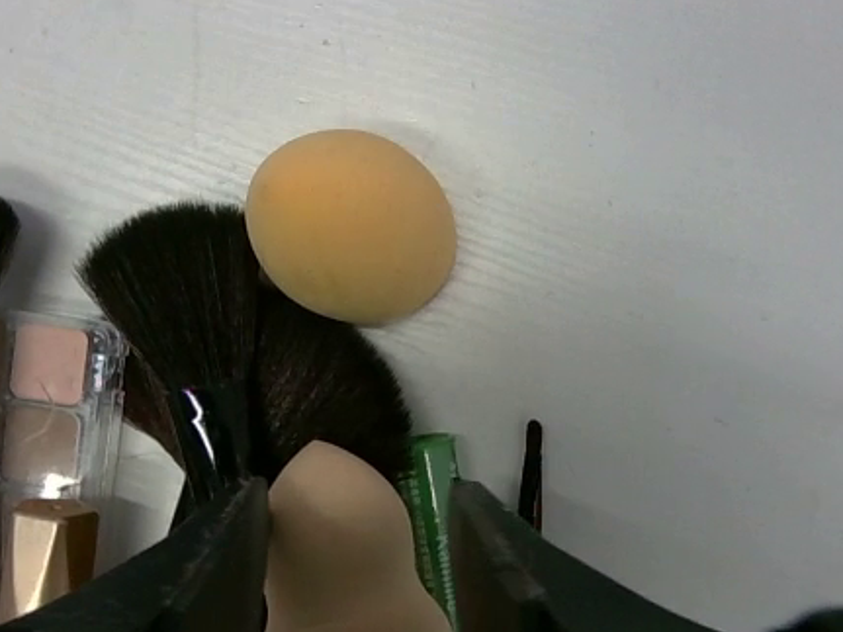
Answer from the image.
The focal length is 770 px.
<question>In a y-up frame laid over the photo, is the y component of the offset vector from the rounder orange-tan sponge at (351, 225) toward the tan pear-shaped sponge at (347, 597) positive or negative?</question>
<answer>Negative</answer>
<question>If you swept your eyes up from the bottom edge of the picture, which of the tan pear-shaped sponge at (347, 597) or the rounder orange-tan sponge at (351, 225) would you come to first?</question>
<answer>The tan pear-shaped sponge</answer>
